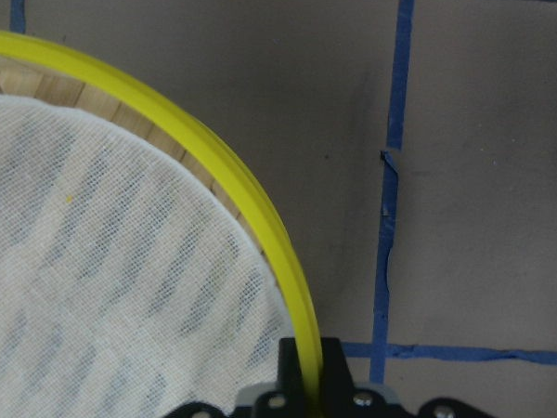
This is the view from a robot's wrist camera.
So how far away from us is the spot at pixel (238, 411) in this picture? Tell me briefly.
Around 117 mm.
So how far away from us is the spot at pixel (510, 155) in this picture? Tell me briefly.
Around 281 mm.
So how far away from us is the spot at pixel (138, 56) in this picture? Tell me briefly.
Around 270 mm.
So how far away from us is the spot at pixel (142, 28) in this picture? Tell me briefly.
Around 269 mm.
